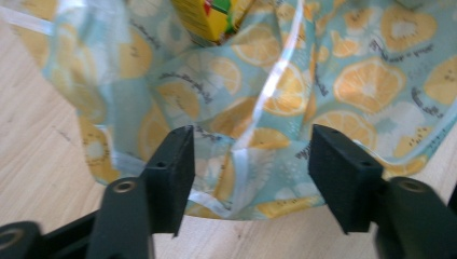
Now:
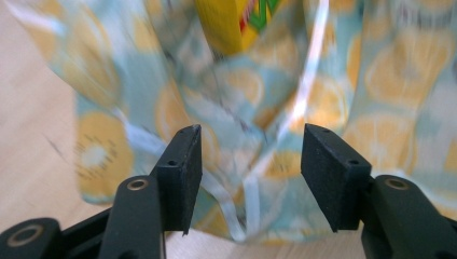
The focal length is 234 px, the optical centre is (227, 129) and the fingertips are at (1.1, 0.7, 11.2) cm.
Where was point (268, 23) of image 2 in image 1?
[233, 7]
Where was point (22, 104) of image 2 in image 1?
[27, 102]
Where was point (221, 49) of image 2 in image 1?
[196, 31]
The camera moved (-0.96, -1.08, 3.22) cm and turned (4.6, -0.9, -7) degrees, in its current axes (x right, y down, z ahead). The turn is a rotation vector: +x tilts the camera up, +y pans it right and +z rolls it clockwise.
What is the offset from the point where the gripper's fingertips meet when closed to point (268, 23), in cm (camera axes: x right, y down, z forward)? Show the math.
Same point in image 1: (233, 7)
Lens distortion: small
With the camera's turn undone = (233, 7) rotated by (-4.6, 0.9, 7) degrees = (250, 32)
Disparity in x = 250 - 268 = -18 px
Pixels from centre = 250 - 227 = 23 px
Depth = (focal length * move right - pixels from centre * move ahead) / disparity = (234 * (-0.96) - 23 * 3.22) / (-18) = (-224.64 - 74.06) / (-18) = -298.7 / (-18) = 16.6 cm
Right of the camera = (x - centre x) * depth / focal length = (268 - 227) * 16.6 / 234 = 2.9 cm
Down from the camera = (y - centre y) * depth / focal length = (23 - 129) * 16.6 / 234 = -7.5 cm
From the fingertips = (right, down, depth) - fingertips = (2.9, -7.5, 16.6) - (1.1, 0.7, 11.2) = (1.8, -8.2, 5.4) cm
Between the fingers? no
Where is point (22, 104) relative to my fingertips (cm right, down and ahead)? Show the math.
Same point in image 1: (27, 102)
Lens distortion: small
With the camera's turn undone = (27, 102) rotated by (-4.6, 0.9, 7) degrees = (39, 98)
Disparity in x = 39 - 22 = 17 px
Pixels from centre = 39 - 227 = -188 px
Depth = (focal length * move right - pixels from centre * move ahead) / disparity = (234 * (-0.96) - (-188) * 3.22) / 17 = (-224.64 - (-605.36)) / 17 = 380.72 / 17 = 22.4 cm
Right of the camera: about -19.9 cm
Down from the camera: about -2.4 cm
From the fingertips = (right, down, depth) - fingertips = (-19.9, -2.4, 22.4) - (1.1, 0.7, 11.2) = (-21.0, -3.1, 11.2) cm
Between the fingers? no
